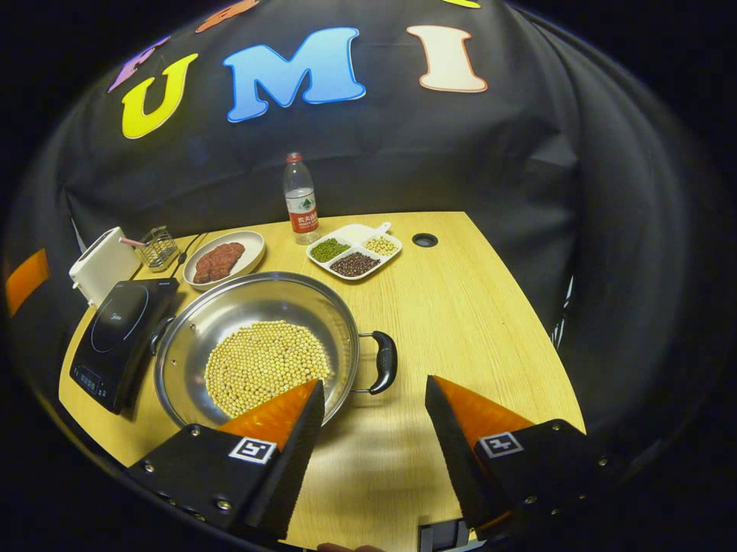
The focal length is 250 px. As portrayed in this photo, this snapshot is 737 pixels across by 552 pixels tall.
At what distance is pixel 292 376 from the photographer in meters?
0.274

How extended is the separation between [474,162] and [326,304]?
0.525 m

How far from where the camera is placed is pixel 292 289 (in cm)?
33.8

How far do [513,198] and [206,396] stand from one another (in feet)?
2.634

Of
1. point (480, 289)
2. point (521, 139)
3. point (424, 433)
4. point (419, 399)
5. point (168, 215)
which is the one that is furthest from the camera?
point (168, 215)

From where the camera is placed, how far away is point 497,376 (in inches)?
10.07

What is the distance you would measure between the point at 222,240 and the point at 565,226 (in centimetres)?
95.8

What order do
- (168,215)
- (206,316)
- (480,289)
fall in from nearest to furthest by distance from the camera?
(206,316) < (480,289) < (168,215)

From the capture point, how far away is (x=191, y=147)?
1.489 ft

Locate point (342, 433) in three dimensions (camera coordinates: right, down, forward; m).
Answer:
(-0.029, 0.194, 0.217)

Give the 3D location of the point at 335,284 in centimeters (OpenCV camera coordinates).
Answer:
(-5.8, 1.7, 42.5)

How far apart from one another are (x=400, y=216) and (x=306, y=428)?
591 millimetres

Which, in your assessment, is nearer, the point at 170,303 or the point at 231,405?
the point at 231,405

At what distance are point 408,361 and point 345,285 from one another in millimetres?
188

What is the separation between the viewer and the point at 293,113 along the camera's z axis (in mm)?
437

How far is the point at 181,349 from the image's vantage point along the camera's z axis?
264mm

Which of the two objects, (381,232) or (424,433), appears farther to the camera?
(381,232)

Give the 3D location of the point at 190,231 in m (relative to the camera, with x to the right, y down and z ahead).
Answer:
(-0.577, -0.170, 0.640)

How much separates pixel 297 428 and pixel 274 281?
0.944ft

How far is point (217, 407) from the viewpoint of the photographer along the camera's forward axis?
9.02 inches

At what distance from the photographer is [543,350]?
0.896 ft

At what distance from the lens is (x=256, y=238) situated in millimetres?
538

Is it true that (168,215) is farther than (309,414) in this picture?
Yes
